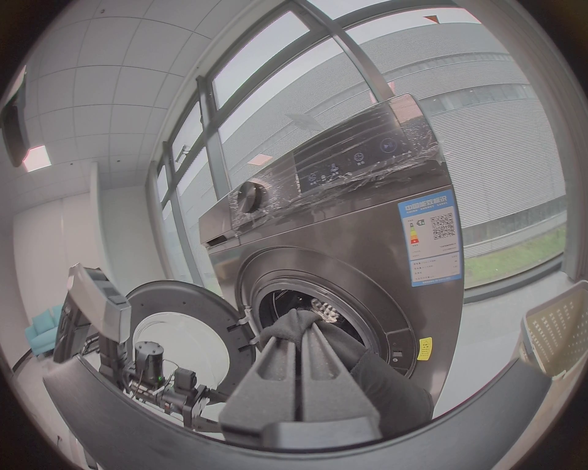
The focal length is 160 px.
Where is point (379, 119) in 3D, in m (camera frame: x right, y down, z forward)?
(0.102, -0.138, 0.151)

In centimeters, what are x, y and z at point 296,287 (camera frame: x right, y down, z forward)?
(0.3, 9.7, 28.5)

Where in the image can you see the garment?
(392, 392)

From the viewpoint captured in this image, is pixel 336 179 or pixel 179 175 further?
pixel 179 175

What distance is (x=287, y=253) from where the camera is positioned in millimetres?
282

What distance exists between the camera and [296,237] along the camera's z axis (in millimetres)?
255

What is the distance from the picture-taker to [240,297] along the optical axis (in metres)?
0.422

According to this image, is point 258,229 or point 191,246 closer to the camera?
point 258,229

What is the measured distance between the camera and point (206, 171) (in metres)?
1.618

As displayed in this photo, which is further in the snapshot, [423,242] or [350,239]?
[350,239]

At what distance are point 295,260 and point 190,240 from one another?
8.394ft

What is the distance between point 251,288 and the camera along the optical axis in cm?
38.2

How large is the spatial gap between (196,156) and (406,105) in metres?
2.229

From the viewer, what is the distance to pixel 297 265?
0.278 meters

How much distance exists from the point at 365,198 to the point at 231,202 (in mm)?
274

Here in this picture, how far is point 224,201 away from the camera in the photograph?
35.4 cm

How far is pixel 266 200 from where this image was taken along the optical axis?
0.874ft

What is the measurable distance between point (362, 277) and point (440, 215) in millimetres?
130
